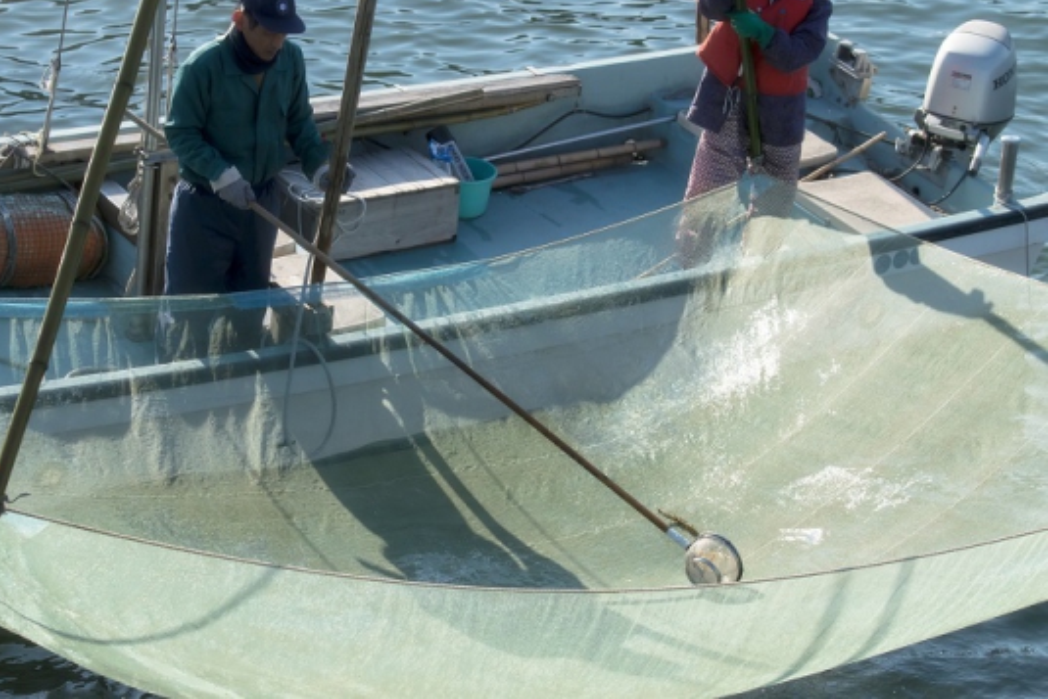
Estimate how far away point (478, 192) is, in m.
14.62
